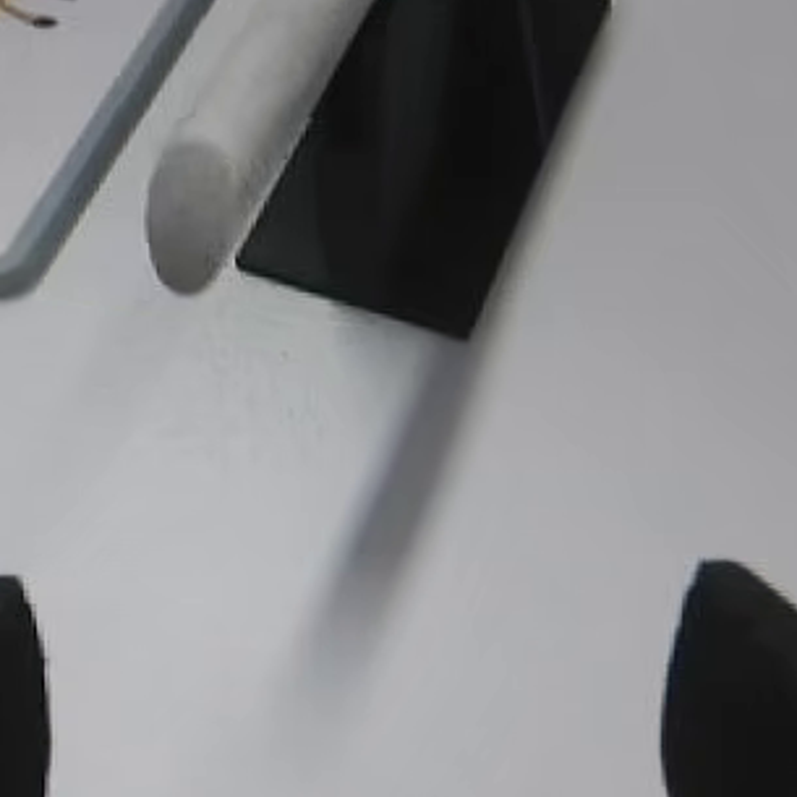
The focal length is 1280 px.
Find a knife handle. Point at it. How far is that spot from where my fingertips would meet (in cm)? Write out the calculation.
Where the fingertips would meet: at (364, 673), depth ≈ 12.1 cm
Knife handle: at (280, 74), depth ≈ 24.9 cm
Ahead = object depth − fingertip depth = 24.9 − 12.1 = 12.8 cm
Right of the fingertips ≈ -1.7 cm
Down from the fingertips ≈ -8.9 cm
Total distance = √(ahead² + right² + down²) = √(12.8² + (-1.7)² + (-8.9)²) = 15.7 cm
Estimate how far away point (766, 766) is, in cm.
9.8
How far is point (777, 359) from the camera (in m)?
0.385
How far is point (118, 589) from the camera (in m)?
0.350
